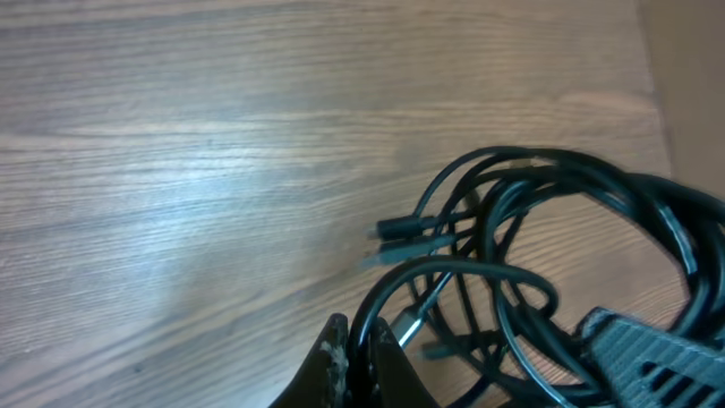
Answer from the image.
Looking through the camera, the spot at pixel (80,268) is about 28.4 cm away.
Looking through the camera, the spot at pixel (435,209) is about 42.0 cm away.
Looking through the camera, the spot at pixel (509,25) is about 50.5 cm away.
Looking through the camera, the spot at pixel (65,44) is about 29.4 cm away.
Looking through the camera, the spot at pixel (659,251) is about 59.9 cm away.
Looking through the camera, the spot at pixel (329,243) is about 36.9 cm away.
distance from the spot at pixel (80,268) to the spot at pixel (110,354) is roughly 7.2 cm
